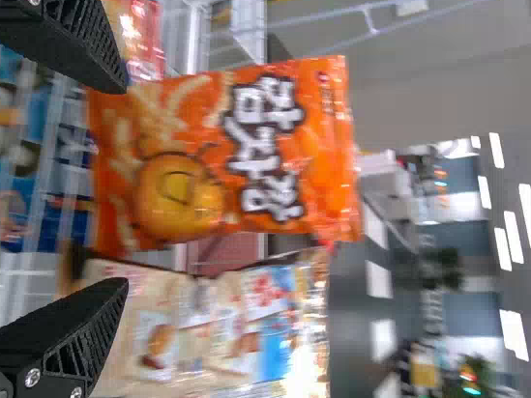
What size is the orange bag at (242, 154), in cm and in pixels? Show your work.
True span ~ 21.6 cm
Edges: (94, 164), (354, 147)
Apparent span = sqrt((354 - 94)**2 + (164 - 147)**2) = 261 px
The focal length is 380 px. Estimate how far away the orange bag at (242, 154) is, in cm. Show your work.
Depth = focal length * true span / apparent span = 380 * 21.6 / 261 = 31.4 cm
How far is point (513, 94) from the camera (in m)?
1.71
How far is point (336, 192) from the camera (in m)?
0.31
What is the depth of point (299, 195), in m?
0.30
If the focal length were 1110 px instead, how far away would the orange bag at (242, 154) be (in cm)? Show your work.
Depth = focal length * true span / apparent span = 1110 * 21.6 / 261 = 91.9 cm
